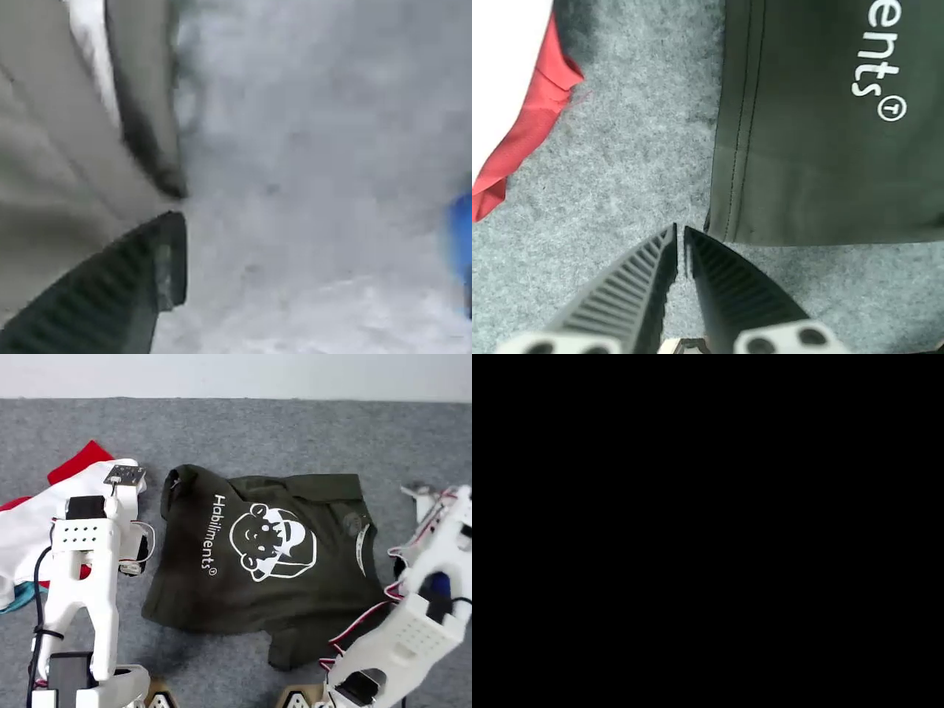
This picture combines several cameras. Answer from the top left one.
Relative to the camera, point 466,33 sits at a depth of 136 mm.
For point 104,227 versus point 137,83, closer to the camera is point 137,83.
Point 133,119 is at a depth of 161 mm.
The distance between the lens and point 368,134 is 155 mm.
